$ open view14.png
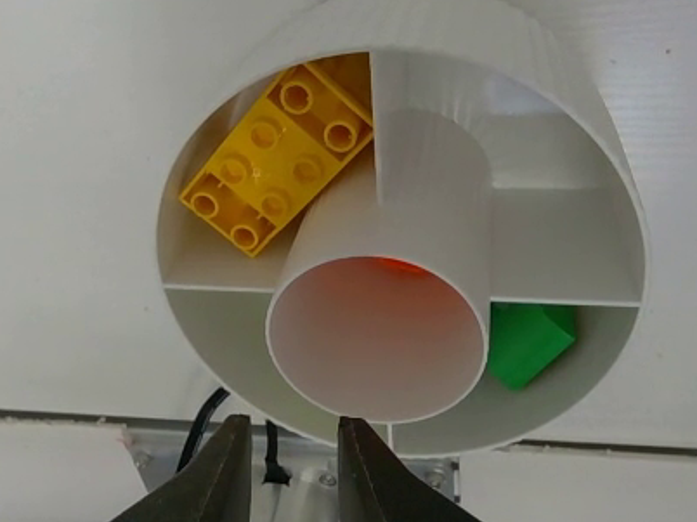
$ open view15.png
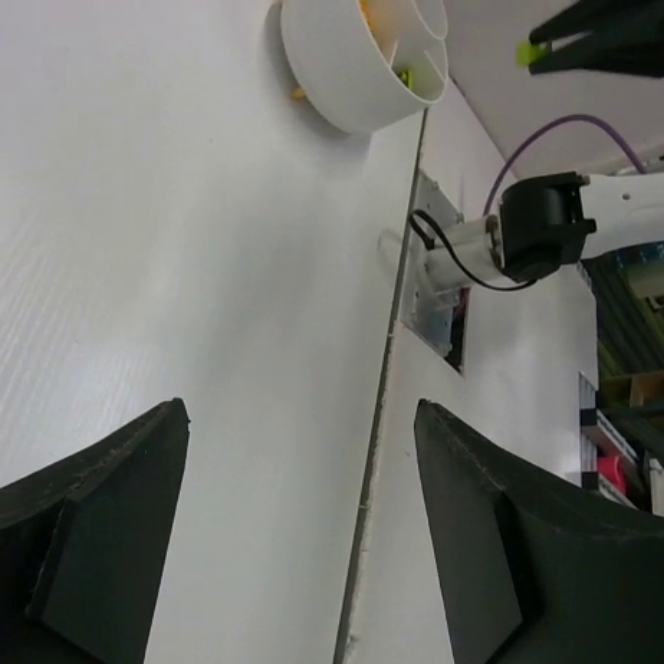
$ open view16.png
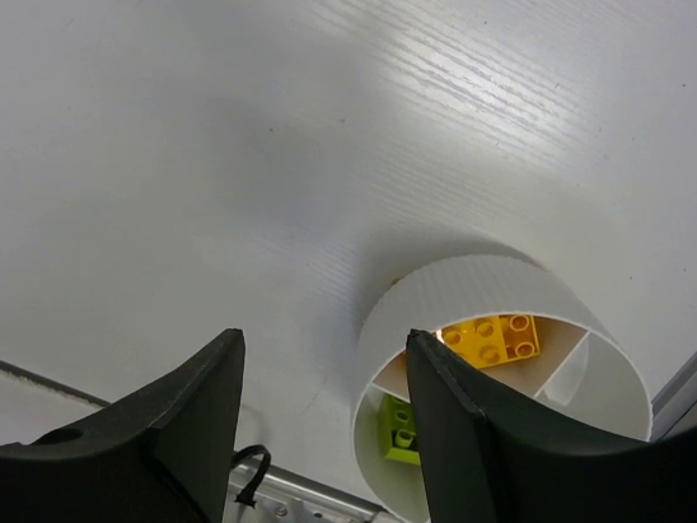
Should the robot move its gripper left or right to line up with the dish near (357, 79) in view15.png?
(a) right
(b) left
(a)
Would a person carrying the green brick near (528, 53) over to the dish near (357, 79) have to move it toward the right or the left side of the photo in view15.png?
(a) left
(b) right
(a)
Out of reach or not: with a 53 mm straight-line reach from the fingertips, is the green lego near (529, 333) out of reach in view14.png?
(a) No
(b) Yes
(b)
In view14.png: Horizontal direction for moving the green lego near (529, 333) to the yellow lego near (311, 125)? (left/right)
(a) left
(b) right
(a)
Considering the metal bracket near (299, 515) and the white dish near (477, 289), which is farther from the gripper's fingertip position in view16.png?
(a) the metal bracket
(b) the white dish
(a)
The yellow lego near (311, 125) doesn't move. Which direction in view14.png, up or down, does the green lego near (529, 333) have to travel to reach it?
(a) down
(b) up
(b)
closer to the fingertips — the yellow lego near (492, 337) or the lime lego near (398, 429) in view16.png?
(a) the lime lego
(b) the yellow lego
(b)
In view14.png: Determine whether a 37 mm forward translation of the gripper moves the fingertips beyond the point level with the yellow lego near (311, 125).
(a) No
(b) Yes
(a)
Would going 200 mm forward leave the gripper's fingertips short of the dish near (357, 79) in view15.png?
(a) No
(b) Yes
(b)
